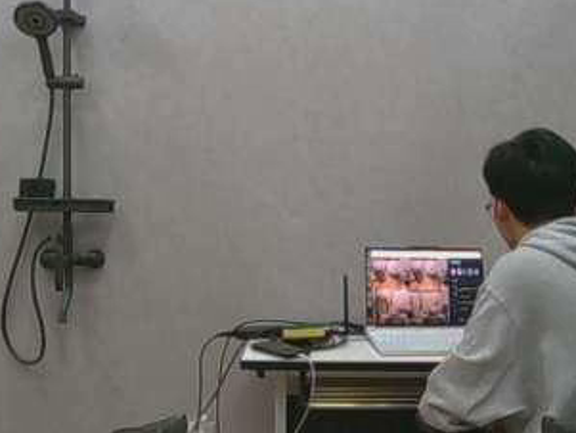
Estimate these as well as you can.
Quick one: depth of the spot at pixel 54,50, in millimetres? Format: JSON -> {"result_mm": 2349}
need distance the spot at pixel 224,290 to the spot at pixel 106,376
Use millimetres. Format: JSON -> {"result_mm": 463}
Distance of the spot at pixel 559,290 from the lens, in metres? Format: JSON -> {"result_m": 1.28}
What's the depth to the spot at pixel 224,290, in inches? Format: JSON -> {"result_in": 93}
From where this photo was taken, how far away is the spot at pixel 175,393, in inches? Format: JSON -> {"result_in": 93}
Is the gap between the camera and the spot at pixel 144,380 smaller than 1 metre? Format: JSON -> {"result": false}
